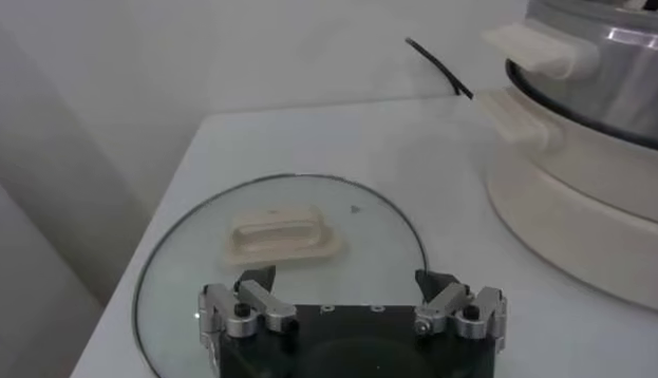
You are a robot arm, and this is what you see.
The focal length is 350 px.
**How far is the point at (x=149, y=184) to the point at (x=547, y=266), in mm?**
Approx. 676 millimeters.

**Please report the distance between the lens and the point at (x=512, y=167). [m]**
Approx. 0.347 meters.

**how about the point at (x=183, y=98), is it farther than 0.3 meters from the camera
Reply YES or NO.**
YES.

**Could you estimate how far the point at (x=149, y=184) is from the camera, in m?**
Approx. 0.688 meters.

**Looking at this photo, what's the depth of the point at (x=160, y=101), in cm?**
Approx. 58.6 centimeters.

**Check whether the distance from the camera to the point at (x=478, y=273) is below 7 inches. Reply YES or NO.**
NO.

